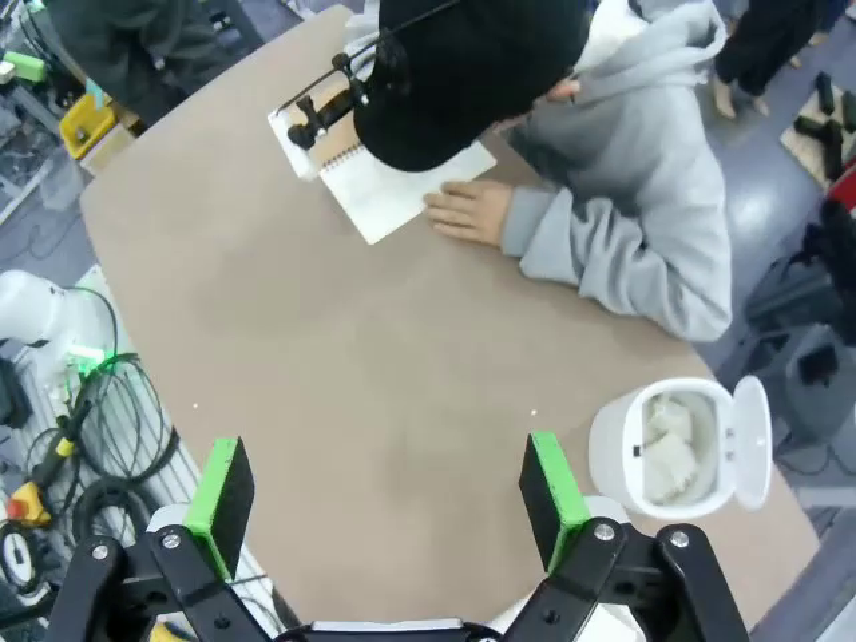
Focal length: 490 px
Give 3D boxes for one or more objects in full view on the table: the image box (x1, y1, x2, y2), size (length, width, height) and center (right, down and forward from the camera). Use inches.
white plastic bin: [588, 376, 773, 522]; [5.3, 5.2, 8.8]; [9.4, 5.0, 16.8] in

